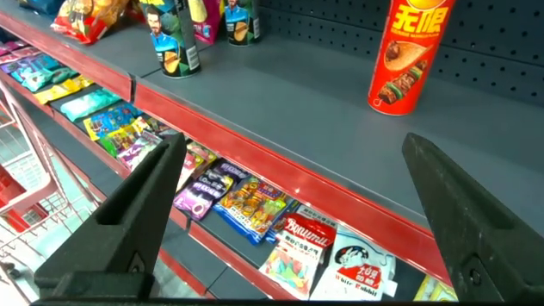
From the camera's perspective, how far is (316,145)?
0.343 metres

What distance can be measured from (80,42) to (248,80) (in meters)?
0.394

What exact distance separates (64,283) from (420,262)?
290 mm

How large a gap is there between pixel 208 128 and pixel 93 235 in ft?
1.061

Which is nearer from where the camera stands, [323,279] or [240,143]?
[240,143]

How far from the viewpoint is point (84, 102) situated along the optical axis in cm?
112.0

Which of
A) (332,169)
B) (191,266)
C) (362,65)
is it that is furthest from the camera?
(191,266)

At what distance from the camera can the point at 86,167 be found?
4.597 ft

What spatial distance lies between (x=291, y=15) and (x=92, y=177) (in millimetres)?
1251

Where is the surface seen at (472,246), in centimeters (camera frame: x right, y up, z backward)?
(5.8, -2.7, -8.3)

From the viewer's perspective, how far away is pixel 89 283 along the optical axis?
64 mm

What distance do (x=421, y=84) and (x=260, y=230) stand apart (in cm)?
48.6

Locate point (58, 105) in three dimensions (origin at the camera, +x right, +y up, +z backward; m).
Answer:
(-0.860, 0.191, -1.152)

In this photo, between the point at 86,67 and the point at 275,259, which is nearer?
the point at 86,67

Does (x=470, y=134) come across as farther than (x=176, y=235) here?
No

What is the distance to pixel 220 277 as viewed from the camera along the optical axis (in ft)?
3.467

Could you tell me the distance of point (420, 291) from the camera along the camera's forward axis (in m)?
0.615

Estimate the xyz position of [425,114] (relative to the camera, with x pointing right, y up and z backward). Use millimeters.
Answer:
(211, 53, -394)

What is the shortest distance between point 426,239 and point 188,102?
33.9 centimetres

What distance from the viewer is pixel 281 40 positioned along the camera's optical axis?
0.586 metres

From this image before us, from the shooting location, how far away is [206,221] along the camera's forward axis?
0.755 m

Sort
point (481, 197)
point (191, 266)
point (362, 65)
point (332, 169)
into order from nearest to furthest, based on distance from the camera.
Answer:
1. point (481, 197)
2. point (332, 169)
3. point (362, 65)
4. point (191, 266)

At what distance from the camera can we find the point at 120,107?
1.089 meters
